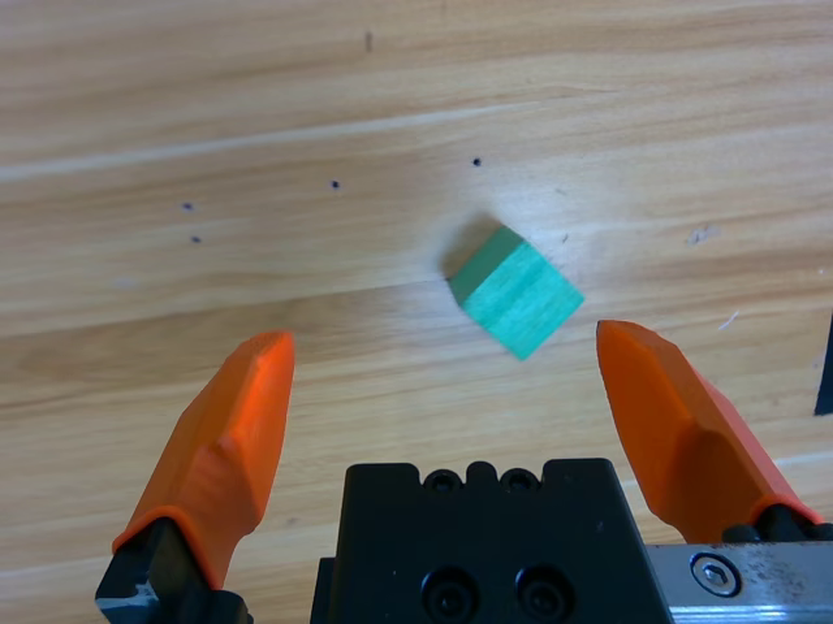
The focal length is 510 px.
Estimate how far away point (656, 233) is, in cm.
25.6
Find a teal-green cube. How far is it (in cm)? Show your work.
Position in the image: (508, 286)
Endpoints: (475, 255), (552, 332)
Span in the image = sqrt((552 - 475)**2 + (332 - 255)**2) = 109 px
True span ~ 5.1 cm
Depth = focal length * true span / span in the image = 510 * 5.1 / 109 = 23.9 cm
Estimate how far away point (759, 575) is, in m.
0.07
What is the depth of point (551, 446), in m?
0.29
